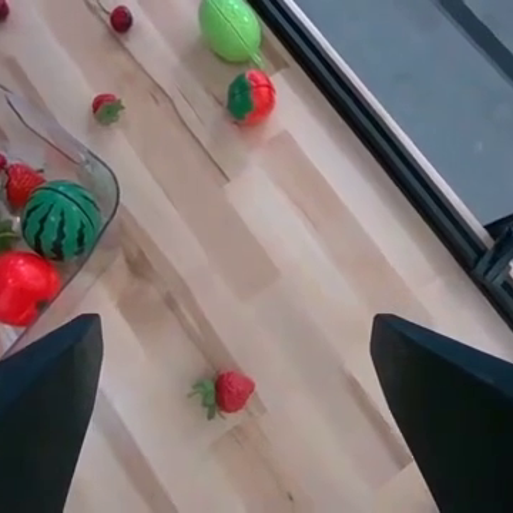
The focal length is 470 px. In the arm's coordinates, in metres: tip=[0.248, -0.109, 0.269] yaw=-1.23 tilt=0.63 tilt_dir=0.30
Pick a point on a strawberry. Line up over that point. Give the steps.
Strawberry: pixel (225, 392)
Where the gripper would land: (209, 370)
Error right in the picture ≈ 0.011 m
Error up in the picture ≈ -0.017 m
Picture right, in the arm's axes = (cos(yaw), sin(yaw)) = (cos(-1.23), sin(-1.23)) = (0.334, -0.942)
Picture up, in the arm's axes = (-sin(yaw), cos(yaw)) = (0.942, 0.334)
Move = error right * picture right + error up * picture up = 0.011 * (0.334, -0.942) + (-0.017) * (0.942, 0.334) = (-0.012, -0.016) m
Target = tip + move = (0.248, -0.109) + (-0.012, -0.016) = (0.236, -0.125) m
Length of the move = sqrt((-0.012)^2 + (-0.016)^2) = 0.02000 m
Already lined up (within 0.02 m)? 0.02000 >= 0.02, so no
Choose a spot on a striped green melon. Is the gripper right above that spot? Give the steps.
Striped green melon: pixel (60, 218)
Where the gripper would land: (209, 370)
Error right in the picture ≈ -0.112 m
Error up in the picture ≈ 0.107 m
Picture right, in the arm's axes = (cos(yaw), sin(yaw)) = (cos(-1.23), sin(-1.23)) = (0.334, -0.942)
Picture up, in the arm's axes = (-sin(yaw), cos(yaw)) = (0.942, 0.334)
Move = error right * picture right + error up * picture up = -0.112 * (0.334, -0.942) + 0.107 * (0.942, 0.334) = (0.063, 0.141) m
Target = tip + move = (0.248, -0.109) + (0.063, 0.141) = (0.311, 0.032) m
Length of the move = sqrt(0.063^2 + 0.141^2) = 0.154 m
Lined up (within 0.02 m)? 0.154 >= 0.02, so no
